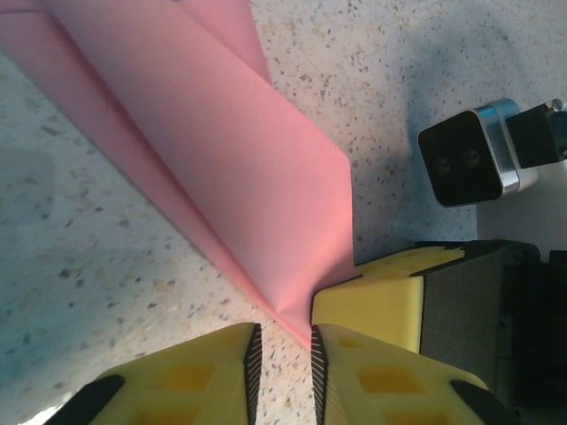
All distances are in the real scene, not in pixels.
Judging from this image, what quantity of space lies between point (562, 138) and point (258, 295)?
133 millimetres

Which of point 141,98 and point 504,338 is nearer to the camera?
point 141,98

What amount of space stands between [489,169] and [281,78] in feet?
0.308

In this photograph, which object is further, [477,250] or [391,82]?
[391,82]

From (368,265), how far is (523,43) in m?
0.266

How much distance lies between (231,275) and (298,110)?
0.227ft

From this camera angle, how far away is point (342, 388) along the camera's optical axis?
6.0 centimetres

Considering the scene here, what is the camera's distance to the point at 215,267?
121mm

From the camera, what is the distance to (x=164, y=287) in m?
0.110

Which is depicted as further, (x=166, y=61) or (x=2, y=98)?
(x=166, y=61)

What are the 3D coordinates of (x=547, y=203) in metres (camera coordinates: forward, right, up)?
(0.146, 0.110, 0.004)

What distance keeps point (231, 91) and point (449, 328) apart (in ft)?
0.350

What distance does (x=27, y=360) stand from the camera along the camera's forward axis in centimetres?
8.9

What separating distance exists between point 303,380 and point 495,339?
7.7 cm

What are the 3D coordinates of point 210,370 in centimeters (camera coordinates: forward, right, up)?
(6.9, -1.4, -3.1)

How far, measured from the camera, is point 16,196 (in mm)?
85

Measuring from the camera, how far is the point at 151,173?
4.16 inches

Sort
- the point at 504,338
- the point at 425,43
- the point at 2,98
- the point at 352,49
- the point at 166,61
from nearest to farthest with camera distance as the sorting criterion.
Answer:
1. the point at 2,98
2. the point at 166,61
3. the point at 504,338
4. the point at 352,49
5. the point at 425,43

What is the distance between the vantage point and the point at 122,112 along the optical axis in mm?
100

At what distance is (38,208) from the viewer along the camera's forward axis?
8.9 cm

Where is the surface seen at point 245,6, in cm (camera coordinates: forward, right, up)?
(12.3, -1.3, 7.2)

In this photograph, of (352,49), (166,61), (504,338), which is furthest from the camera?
(352,49)

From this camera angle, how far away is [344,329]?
0.084 m
